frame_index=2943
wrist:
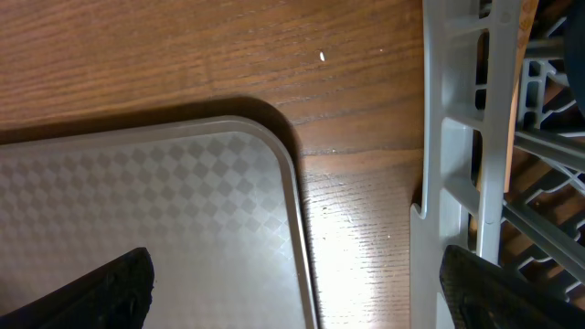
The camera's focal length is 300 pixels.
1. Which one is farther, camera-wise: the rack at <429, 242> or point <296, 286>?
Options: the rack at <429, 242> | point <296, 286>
point <296, 286>
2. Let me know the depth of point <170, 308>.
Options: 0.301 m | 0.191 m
0.301 m
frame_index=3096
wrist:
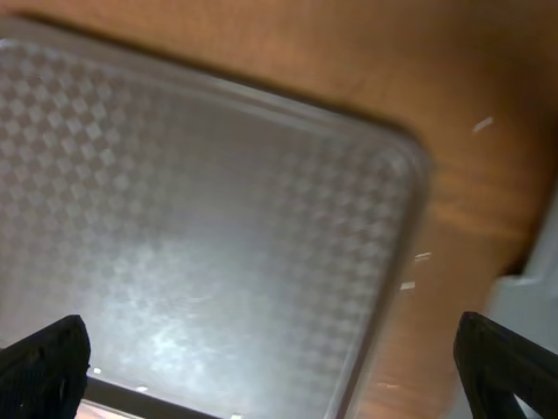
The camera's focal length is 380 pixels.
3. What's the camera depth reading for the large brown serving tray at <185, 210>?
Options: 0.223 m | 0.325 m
0.325 m
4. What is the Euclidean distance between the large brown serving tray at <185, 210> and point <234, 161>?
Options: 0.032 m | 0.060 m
0.060 m
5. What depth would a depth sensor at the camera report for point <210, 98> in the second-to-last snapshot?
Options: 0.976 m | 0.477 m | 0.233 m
0.233 m
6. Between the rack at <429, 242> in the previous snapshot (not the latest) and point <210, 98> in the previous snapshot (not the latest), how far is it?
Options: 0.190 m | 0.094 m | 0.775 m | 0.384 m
0.190 m
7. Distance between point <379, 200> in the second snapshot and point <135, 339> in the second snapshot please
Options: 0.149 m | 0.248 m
0.248 m
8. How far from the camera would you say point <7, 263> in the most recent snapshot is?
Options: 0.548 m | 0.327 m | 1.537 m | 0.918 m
0.327 m
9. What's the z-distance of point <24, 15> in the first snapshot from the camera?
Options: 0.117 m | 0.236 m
0.236 m
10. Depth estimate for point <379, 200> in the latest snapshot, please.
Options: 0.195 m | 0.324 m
0.324 m
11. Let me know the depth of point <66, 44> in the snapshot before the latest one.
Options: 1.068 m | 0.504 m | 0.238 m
0.238 m
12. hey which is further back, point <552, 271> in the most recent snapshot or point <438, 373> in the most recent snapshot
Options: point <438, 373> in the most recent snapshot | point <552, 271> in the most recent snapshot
point <438, 373> in the most recent snapshot
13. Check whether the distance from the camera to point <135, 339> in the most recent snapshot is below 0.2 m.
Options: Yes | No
No
